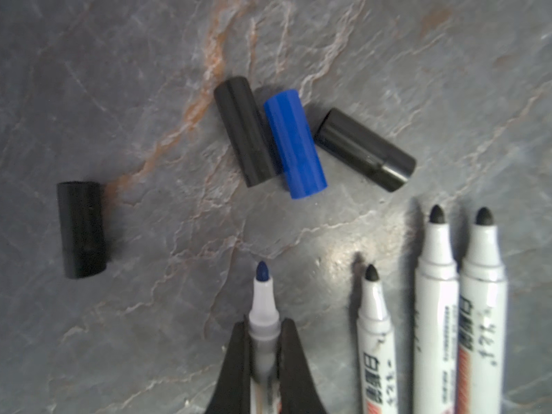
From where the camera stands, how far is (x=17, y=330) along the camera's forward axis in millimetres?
100

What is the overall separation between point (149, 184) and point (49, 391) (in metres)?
0.110

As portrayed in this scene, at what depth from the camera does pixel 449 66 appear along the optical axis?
0.089 metres

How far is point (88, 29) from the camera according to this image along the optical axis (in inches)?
3.17

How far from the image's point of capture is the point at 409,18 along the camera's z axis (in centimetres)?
8.6

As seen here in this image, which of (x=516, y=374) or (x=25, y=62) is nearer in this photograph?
(x=25, y=62)

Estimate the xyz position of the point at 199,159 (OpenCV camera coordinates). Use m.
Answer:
(-0.031, -0.018, 0.091)

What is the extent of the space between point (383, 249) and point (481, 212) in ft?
0.119

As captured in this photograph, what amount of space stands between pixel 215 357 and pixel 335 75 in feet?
0.402

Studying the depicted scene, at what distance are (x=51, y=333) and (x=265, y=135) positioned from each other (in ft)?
0.423

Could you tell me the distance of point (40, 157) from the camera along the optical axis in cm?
8.7

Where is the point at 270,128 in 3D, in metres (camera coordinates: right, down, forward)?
(-0.002, -0.026, 0.082)

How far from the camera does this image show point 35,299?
0.098m

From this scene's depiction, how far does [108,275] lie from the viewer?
0.097m

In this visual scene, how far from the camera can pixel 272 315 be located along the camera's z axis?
0.276 ft
